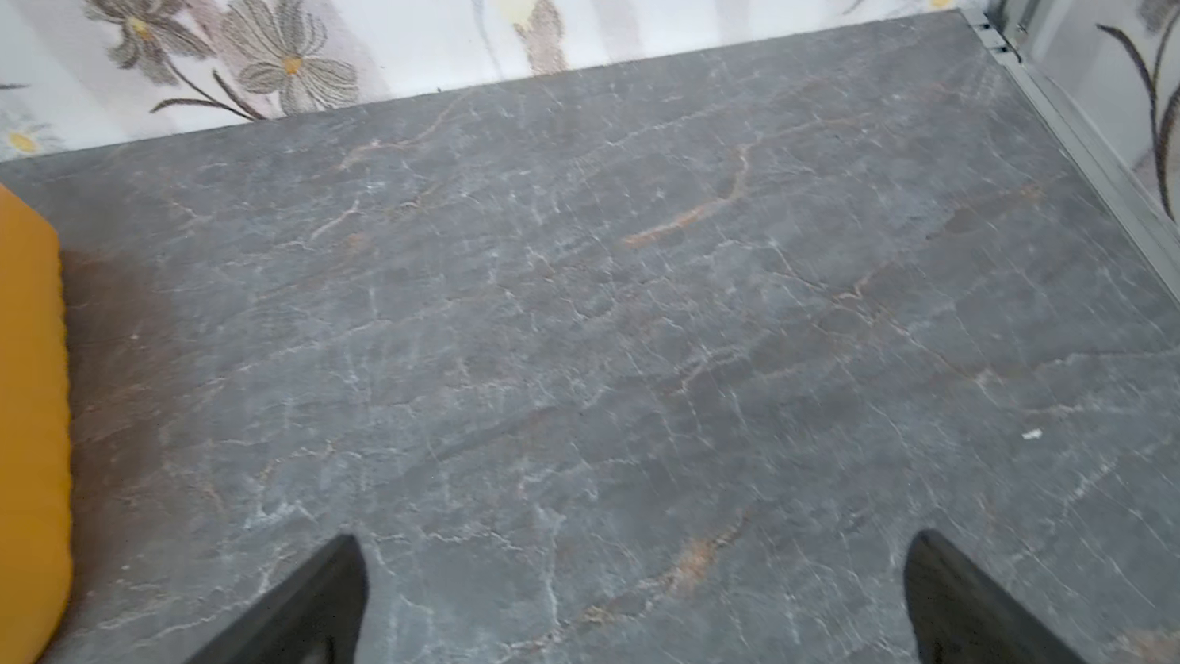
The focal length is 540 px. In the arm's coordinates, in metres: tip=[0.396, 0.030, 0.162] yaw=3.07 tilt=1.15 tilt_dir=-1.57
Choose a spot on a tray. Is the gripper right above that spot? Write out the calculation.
Tray: at (17, 381)
Where the gripper would land: (687, 658)
Offset right in the image ≈ -0.317 m
Offset up in the image ≈ 0.102 m
Image right, in the arm's axes = (cos(yaw), sin(yaw)) = (cos(3.07), sin(3.07)) = (-0.997, 0.072)
Image up, in the arm's axes = (-sin(yaw), cos(yaw)) = (-0.072, -0.997)
Move = offset right × image right + offset up × image up = -0.317 × (-0.997, 0.072) + 0.102 × (-0.072, -0.997) = (0.309, -0.125) m
Target = tip + move = (0.396, 0.030) + (0.309, -0.125) = (0.705, -0.095) m
Length of the move = √(0.309² + (-0.125)²) = 0.333 m
Lined up (within 0.02 m)? 0.333 ≥ 0.02, so no
